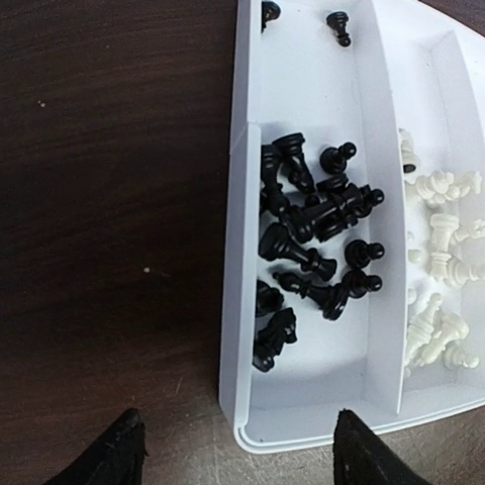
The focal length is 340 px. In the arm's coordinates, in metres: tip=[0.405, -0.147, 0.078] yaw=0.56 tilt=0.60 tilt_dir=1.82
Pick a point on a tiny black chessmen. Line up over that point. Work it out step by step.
Tiny black chessmen: pixel (338, 19)
Where the gripper would land: (219, 394)
Gap right in the image ~ 0.076 m
Gap up in the image ~ 0.217 m
Image right, in the arm's axes = (cos(yaw), sin(yaw)) = (cos(0.56), sin(0.56)) = (0.847, 0.531)
Image up, in the arm's axes = (-sin(yaw), cos(yaw)) = (-0.531, 0.847)
Move = gap right * image right + gap up * image up = 0.076 * (0.847, 0.531) + 0.217 * (-0.531, 0.847) = (-0.051, 0.224) m
Goal = tip + move = (0.405, -0.147) + (-0.051, 0.224) = (0.354, 0.077) m
Distance to move = sqrt((-0.051)**2 + 0.224**2) = 0.230 m
Lined up to begin with (within 0.02 m)? 0.230 >= 0.02, so no
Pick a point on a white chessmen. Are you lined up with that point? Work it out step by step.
White chessmen: pixel (455, 328)
Where the gripper would land: (219, 394)
Gap right in the image ~ 0.146 m
Gap up in the image ~ 0.018 m
Image right, in the arm's axes = (cos(yaw), sin(yaw)) = (cos(0.56), sin(0.56)) = (0.847, 0.531)
Image up, in the arm's axes = (-sin(yaw), cos(yaw)) = (-0.531, 0.847)
Move = gap right * image right + gap up * image up = 0.146 * (0.847, 0.531) + 0.018 * (-0.531, 0.847) = (0.114, 0.093) m
Goal = tip + move = (0.405, -0.147) + (0.114, 0.093) = (0.519, -0.054) m
Distance to move = sqrt(0.114**2 + 0.093**2) = 0.147 m
Lined up (within 0.02 m)? 0.147 >= 0.02, so no
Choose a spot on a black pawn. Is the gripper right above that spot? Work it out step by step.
Black pawn: pixel (278, 245)
Where the gripper would land: (219, 394)
Gap right in the image ~ 0.027 m
Gap up in the image ~ 0.064 m
Image right, in the arm's axes = (cos(yaw), sin(yaw)) = (cos(0.56), sin(0.56)) = (0.847, 0.531)
Image up, in the arm's axes = (-sin(yaw), cos(yaw)) = (-0.531, 0.847)
Move = gap right * image right + gap up * image up = 0.027 * (0.847, 0.531) + 0.064 * (-0.531, 0.847) = (-0.011, 0.069) m
Goal = tip + move = (0.405, -0.147) + (-0.011, 0.069) = (0.394, -0.078) m
Distance to move = sqrt((-0.011)**2 + 0.069**2) = 0.070 m
Lined up (within 0.02 m)? 0.070 >= 0.02, so no
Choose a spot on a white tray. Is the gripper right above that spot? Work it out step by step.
White tray: pixel (416, 71)
Where the gripper would land: (219, 394)
Gap right in the image ~ 0.146 m
Gap up in the image ~ 0.202 m
Image right, in the arm's axes = (cos(yaw), sin(yaw)) = (cos(0.56), sin(0.56)) = (0.847, 0.531)
Image up, in the arm's axes = (-sin(yaw), cos(yaw)) = (-0.531, 0.847)
Move = gap right * image right + gap up * image up = 0.146 * (0.847, 0.531) + 0.202 * (-0.531, 0.847) = (0.016, 0.249) m
Goal = tip + move = (0.405, -0.147) + (0.016, 0.249) = (0.421, 0.102) m
Distance to move = sqrt(0.016**2 + 0.249**2) = 0.250 m
Lined up (within 0.02 m)? 0.250 >= 0.02, so no
